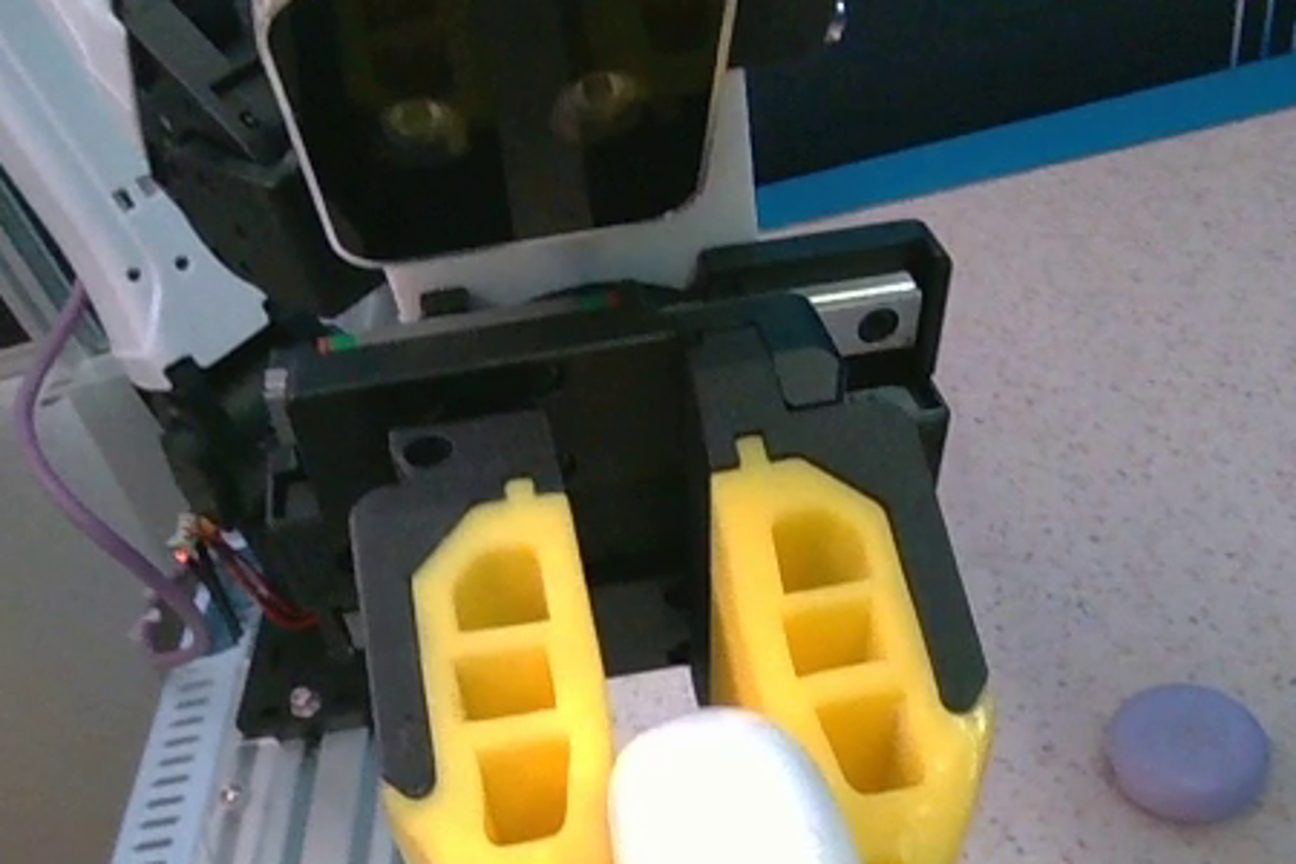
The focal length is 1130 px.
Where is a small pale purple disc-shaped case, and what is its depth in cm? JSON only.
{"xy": [1188, 750], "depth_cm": 36.7}
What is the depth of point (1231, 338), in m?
0.53
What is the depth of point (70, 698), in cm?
55.9
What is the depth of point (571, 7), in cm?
9.8
